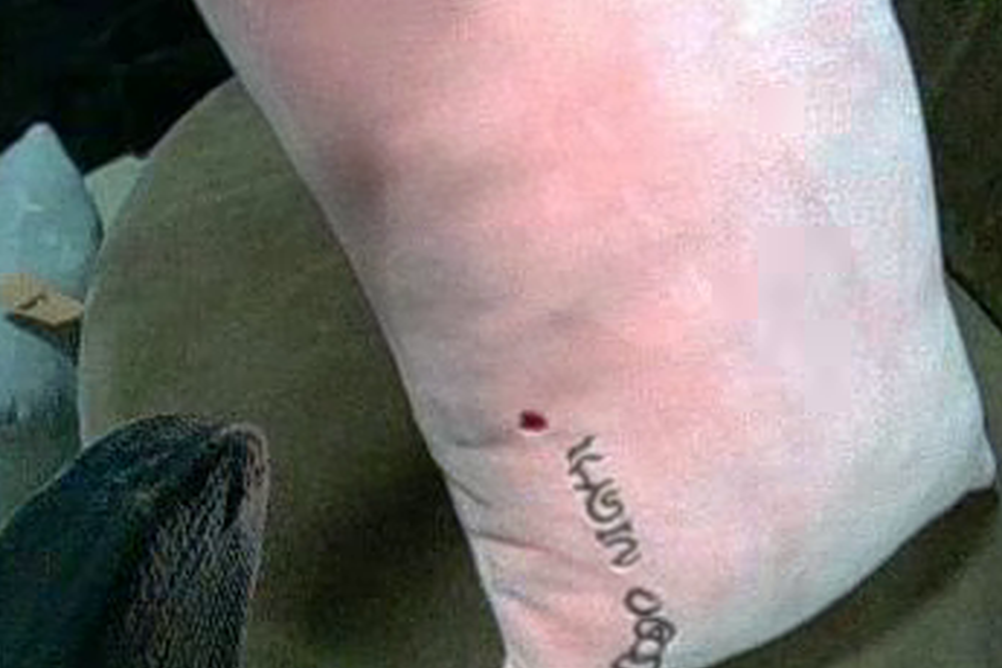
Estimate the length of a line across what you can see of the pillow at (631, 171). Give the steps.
Physical size: about 23.2 cm
Opposite edges: (364, 288), (904, 52)
Size in pixels = sqrt((904 - 364)^2 + (288 - 52)^2) = 589 px
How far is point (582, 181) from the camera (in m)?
0.418
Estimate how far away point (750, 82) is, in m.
0.429
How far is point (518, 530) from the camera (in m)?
0.466
